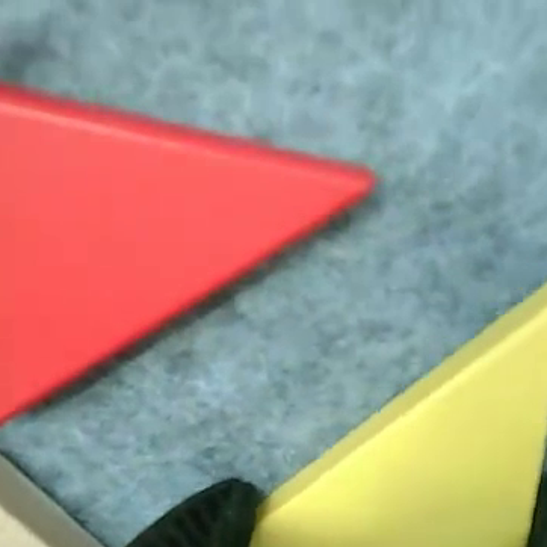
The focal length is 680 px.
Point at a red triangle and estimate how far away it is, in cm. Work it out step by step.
Position in the image: (44, 278)
Endpoints: (47, 394), (111, 111)
Size in the image = sqrt((111 - 47)**2 + (394 - 111)**2) = 290 px
Real size ~ 3.9 cm
Distance from the camera = focal length * real size / size in the image = 680 * 3.9 / 290 = 9.1 cm
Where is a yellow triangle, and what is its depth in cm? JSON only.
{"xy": [428, 484], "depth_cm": 10.2}
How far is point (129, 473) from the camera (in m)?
0.114
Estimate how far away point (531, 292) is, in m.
0.100
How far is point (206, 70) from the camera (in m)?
0.085
